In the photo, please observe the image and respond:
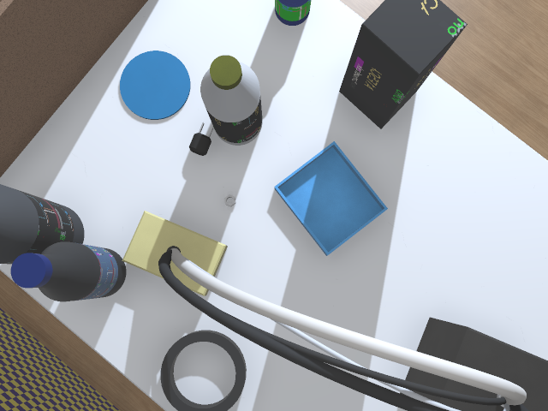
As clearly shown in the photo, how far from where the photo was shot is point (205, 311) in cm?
57.2

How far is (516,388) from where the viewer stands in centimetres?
51.3

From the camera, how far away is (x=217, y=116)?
0.661 m

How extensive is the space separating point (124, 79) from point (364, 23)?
343 mm

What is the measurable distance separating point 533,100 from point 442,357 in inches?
37.93

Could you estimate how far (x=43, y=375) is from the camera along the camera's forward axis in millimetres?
1226

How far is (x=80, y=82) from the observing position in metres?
0.801

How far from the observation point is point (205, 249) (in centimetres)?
74.7

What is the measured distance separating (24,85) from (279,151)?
302 millimetres

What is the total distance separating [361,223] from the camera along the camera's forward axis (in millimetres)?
776

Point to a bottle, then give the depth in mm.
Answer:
[232, 100], 632 mm

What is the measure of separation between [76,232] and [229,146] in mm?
210

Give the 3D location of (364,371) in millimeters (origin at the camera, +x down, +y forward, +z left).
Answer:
(140, 537, -76)

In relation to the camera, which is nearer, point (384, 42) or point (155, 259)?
point (384, 42)

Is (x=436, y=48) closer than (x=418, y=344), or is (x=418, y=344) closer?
(x=436, y=48)

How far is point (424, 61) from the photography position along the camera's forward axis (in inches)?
22.88

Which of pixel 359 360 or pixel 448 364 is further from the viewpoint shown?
pixel 359 360

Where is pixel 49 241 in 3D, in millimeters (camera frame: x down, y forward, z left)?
(37, 665, 235)

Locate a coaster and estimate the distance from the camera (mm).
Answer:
(155,85), 796 mm
